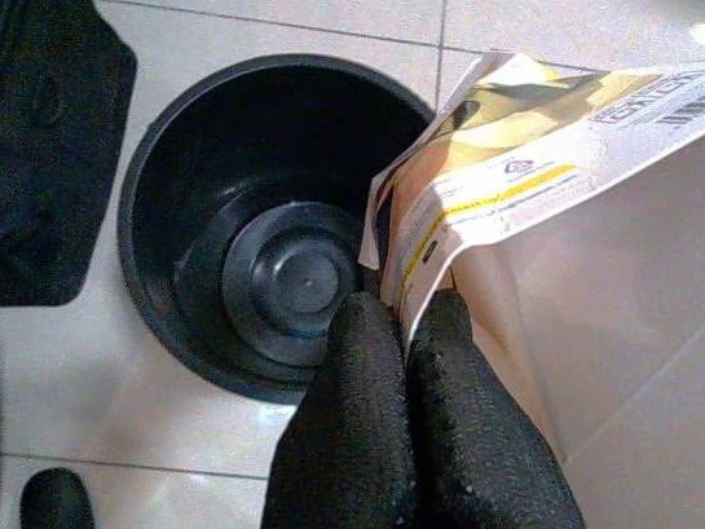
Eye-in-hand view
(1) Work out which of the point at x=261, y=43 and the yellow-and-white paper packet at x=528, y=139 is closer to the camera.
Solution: The yellow-and-white paper packet at x=528, y=139.
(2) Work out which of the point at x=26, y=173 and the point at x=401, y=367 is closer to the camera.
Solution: The point at x=401, y=367.
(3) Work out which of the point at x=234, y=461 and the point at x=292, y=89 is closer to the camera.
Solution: The point at x=292, y=89.
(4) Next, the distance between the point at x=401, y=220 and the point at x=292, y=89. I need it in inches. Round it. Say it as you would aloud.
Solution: Thirteen inches.
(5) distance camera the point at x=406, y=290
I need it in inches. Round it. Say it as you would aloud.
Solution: Three inches.
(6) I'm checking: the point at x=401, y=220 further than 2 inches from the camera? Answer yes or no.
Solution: Yes.
